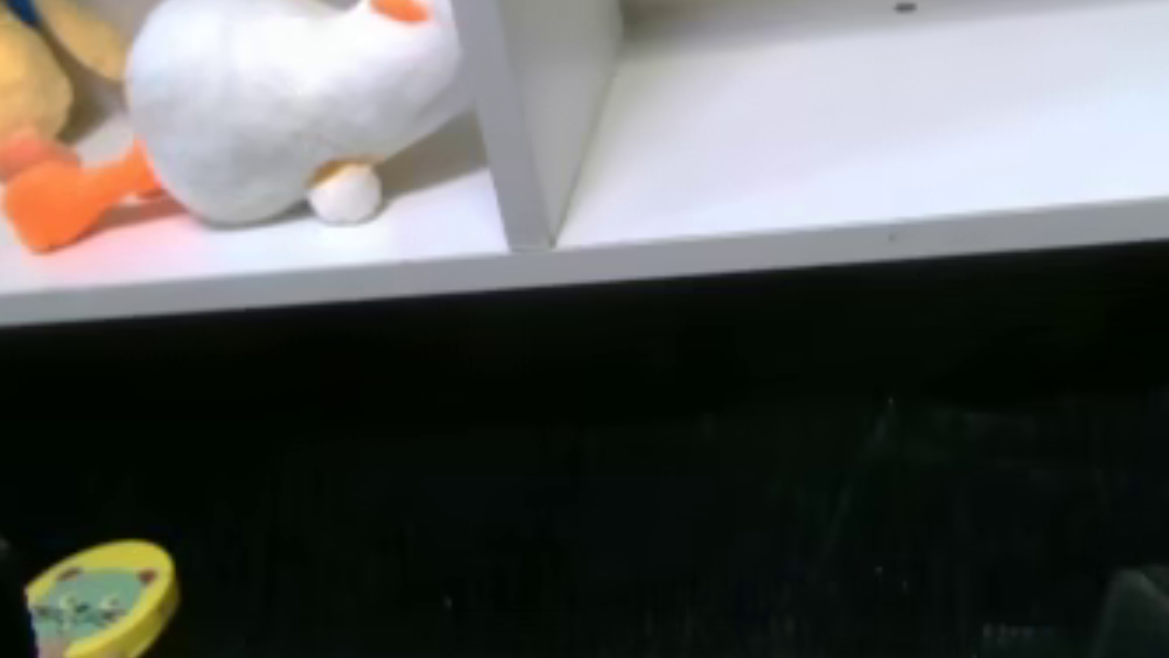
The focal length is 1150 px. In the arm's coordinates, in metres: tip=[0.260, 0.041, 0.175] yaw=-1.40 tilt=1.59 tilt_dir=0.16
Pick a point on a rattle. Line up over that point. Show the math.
Rattle: pixel (96, 610)
Where the gripper would land: below the picture
Error right in the picture ~ -0.177 m
Error up in the picture ~ 0.168 m
Picture right, in the arm's axes = (cos(yaw), sin(yaw)) = (cos(-1.40), sin(-1.40)) = (0.170, -0.985)
Picture up, in the arm's axes = (-sin(yaw), cos(yaw)) = (0.985, 0.170)
Move = error right * picture right + error up * picture up = -0.177 * (0.170, -0.985) + 0.168 * (0.985, 0.170) = (0.135, 0.203) m
Goal = tip + move = (0.260, 0.041) + (0.135, 0.203) = (0.395, 0.244) m
Length of the move = sqrt(0.135**2 + 0.203**2) = 0.244 m
Already lined up (within 0.02 m)? 0.244 >= 0.02, so no
